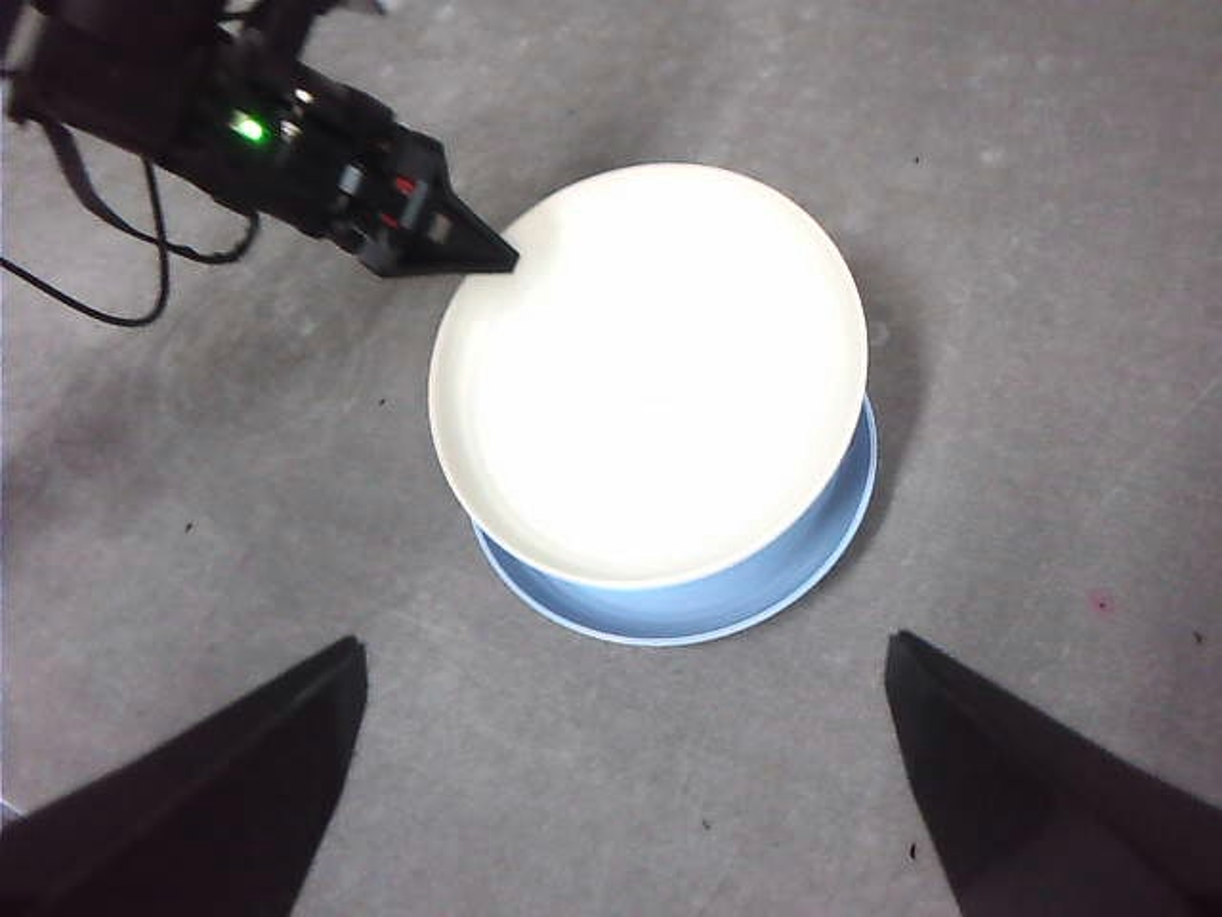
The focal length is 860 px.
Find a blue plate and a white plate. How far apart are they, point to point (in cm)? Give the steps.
Blue plate: at (715, 606), depth ≈ 39.2 cm
White plate: at (646, 392), depth ≈ 40.2 cm
Gap in the image plane ≈ 10.3 cm
Depth gap = 40.2 - 39.2 = 1.0 cm
Straight-line distance = √(gap in the image plane² + depth gap²) = √(10.3² + 1.0²) = 10.3 cm
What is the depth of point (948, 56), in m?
0.547
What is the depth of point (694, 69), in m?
0.581
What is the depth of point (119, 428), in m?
0.508
